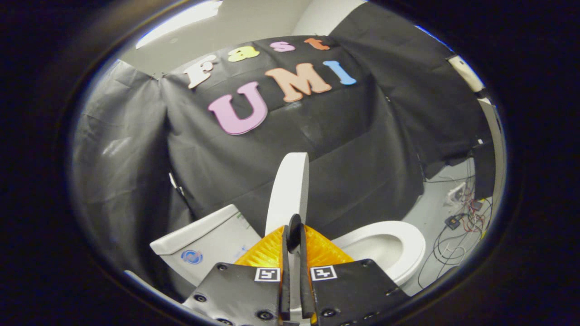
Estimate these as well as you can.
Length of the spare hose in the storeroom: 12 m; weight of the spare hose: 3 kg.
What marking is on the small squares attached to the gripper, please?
Black-and-white marker patterns
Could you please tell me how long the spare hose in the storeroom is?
The spare hose in the storeroom is 12 m long.
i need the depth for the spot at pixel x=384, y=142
It's about 81.4 centimetres away.
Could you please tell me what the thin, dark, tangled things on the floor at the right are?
Cables
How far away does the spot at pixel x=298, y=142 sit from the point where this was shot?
About 71.4 centimetres.
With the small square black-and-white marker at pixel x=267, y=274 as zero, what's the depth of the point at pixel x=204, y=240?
Roughly 16.6 centimetres.
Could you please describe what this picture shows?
A fisheye view from a gripper shows a white toilet-like object in front of a black cloth backdrop with colourful letters spelling "Fast UMI", with loose cables on the floor to the right.
